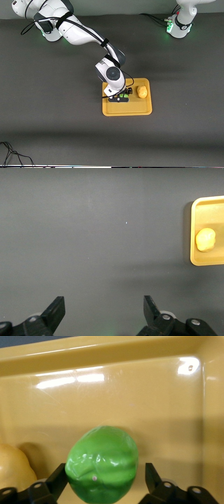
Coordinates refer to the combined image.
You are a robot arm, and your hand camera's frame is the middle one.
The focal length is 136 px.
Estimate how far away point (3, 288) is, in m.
0.622
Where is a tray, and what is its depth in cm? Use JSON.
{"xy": [206, 259], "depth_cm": 55.9}
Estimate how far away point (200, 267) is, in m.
0.576
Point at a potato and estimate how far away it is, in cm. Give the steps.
Pixel: (206, 239)
Edges: (205, 228), (205, 251)
Size in the image = 251 - 228 = 23 px
Real size: about 9.1 cm
Distance from the camera = focal length * real size / size in the image = 136 * 9.1 / 23 = 53.8 cm
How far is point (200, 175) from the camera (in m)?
0.510
